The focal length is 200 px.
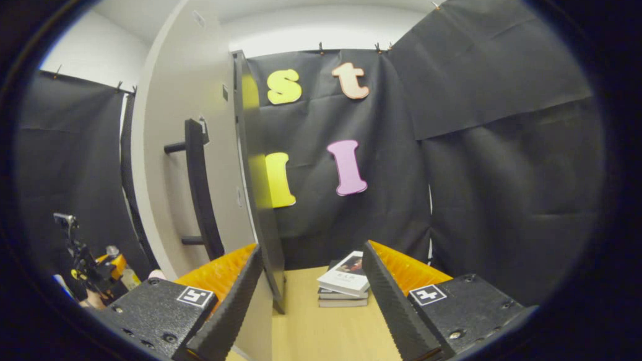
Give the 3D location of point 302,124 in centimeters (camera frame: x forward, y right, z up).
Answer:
(94.0, -9.0, 31.6)

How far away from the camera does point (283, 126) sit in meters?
0.921

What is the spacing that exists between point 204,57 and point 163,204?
0.279m

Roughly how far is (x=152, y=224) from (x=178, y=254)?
0.043 m

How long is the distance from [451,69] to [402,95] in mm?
347

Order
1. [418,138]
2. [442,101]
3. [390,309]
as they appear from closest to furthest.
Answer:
[390,309] → [442,101] → [418,138]

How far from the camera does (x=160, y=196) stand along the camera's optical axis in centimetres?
12.9

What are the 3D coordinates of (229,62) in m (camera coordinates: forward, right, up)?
(0.373, -0.226, 0.334)

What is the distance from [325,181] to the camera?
0.922m

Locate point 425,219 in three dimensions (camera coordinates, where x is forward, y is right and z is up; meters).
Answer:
(0.928, 0.549, -0.239)

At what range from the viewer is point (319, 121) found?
92.6 centimetres

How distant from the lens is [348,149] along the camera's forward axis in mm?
916

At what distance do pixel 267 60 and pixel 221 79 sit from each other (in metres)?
0.775

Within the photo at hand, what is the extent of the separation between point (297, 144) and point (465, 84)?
84.6cm

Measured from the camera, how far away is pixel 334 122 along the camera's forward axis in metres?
0.929

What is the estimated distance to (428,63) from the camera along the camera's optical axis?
2.271 feet

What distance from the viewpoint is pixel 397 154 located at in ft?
3.021

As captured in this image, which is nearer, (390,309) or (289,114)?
(390,309)

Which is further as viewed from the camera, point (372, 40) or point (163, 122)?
point (372, 40)

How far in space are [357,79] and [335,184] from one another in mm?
649

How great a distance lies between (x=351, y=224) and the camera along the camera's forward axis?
3.067 feet

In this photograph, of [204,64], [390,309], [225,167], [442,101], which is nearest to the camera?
[390,309]

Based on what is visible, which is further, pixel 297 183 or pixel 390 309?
pixel 297 183
